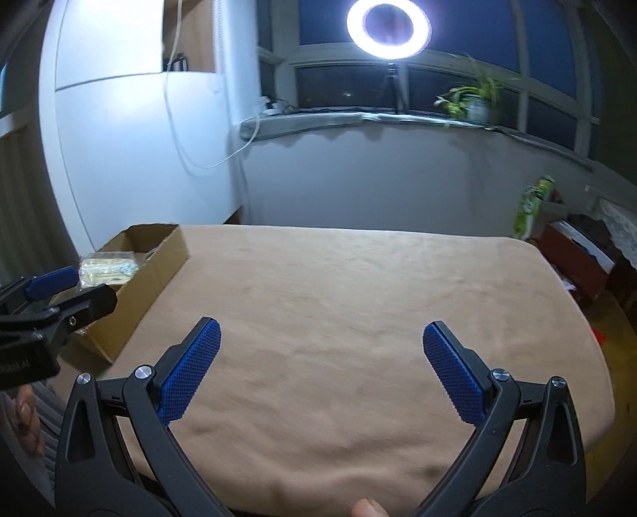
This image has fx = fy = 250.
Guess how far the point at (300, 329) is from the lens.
Looks like 26.0cm.
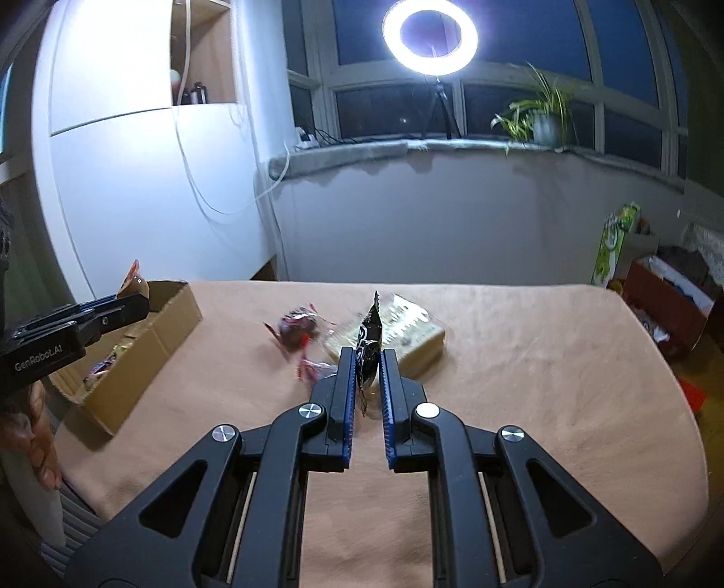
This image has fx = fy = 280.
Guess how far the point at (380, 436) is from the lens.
Looks like 20.6cm.
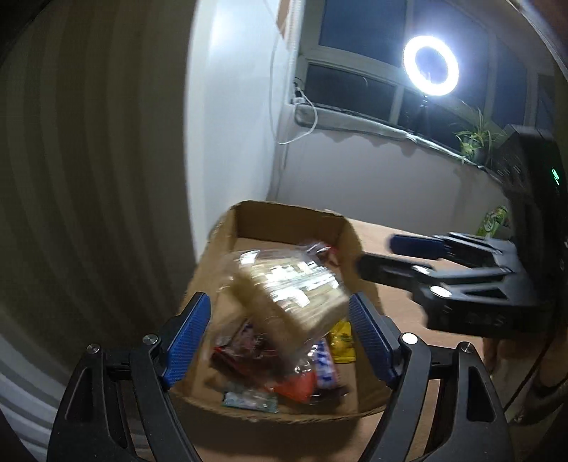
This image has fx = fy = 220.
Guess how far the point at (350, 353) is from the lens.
Looks like 17.7cm.
